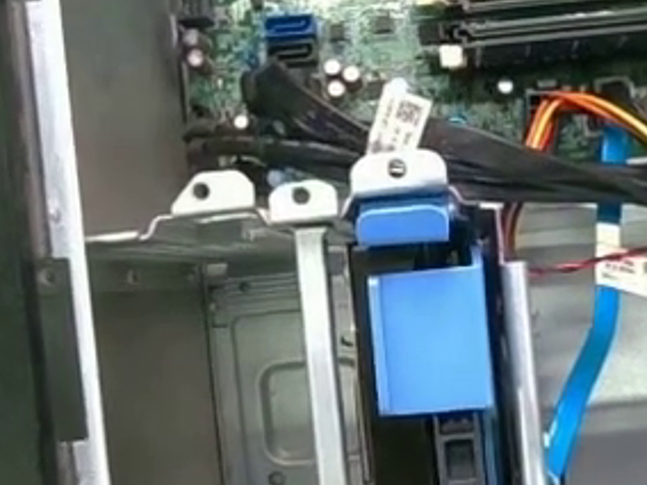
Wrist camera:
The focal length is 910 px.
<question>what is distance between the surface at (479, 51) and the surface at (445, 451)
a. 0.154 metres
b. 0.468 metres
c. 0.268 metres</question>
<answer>a.</answer>
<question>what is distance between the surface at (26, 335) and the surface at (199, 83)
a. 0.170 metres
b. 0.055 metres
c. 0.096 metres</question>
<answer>a.</answer>
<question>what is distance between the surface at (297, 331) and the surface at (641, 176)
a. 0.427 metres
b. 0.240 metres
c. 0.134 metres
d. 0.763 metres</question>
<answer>c.</answer>
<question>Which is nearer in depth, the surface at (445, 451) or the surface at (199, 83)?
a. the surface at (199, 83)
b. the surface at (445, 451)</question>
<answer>b.</answer>
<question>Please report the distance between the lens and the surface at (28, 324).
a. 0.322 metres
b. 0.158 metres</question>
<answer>b.</answer>
